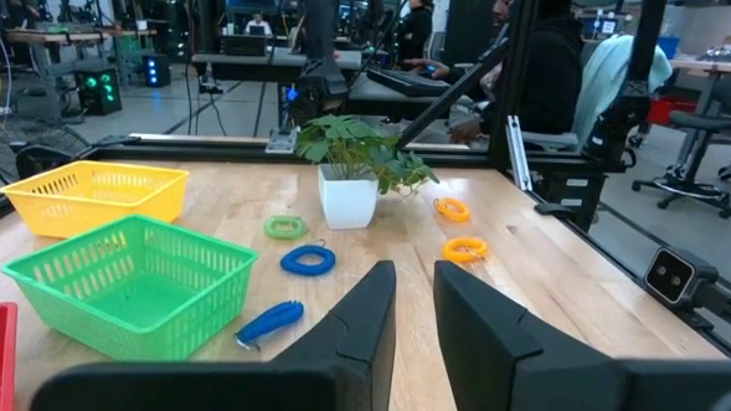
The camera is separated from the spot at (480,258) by 46 centimetres.
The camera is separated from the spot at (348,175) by 49 centimetres.
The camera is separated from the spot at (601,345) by 34 centimetres.
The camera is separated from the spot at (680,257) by 38 centimetres.
